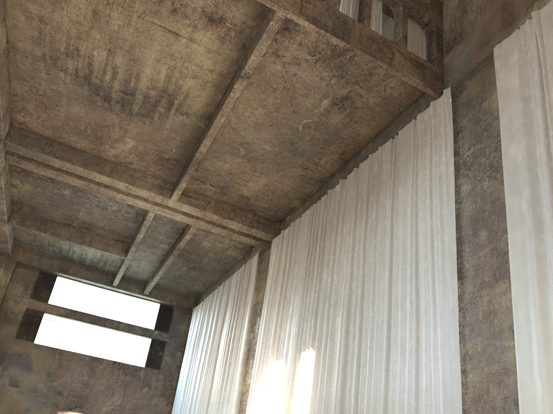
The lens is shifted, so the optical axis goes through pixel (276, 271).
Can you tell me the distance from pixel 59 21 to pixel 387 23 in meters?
8.02

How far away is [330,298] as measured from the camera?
34.9 ft

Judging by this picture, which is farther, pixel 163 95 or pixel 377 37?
pixel 163 95

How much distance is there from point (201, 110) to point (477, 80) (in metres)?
6.08

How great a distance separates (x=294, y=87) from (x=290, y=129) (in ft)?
4.30

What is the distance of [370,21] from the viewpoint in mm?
8964

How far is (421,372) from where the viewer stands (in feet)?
24.1

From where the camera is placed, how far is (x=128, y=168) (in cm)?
1382

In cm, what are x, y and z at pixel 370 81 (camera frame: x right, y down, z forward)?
(194, -394, 985)

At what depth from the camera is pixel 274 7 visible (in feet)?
26.2

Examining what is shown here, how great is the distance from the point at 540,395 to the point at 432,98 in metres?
6.48

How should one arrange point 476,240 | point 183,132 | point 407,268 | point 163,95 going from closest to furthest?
point 476,240, point 407,268, point 163,95, point 183,132

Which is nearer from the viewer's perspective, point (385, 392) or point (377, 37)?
point (385, 392)

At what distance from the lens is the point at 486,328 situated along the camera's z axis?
6623 millimetres

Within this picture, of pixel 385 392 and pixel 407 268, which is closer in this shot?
pixel 385 392

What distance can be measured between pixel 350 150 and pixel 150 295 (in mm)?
13659

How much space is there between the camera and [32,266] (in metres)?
20.5

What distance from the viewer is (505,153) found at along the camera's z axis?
278 inches

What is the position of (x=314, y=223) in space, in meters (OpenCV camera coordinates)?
(1.00, -1.25, 12.63)

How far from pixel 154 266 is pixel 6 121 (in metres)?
9.03

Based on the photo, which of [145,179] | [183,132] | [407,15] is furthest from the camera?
[145,179]

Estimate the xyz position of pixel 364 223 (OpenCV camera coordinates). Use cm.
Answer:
(189, -101, 1020)

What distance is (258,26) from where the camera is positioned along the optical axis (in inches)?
354
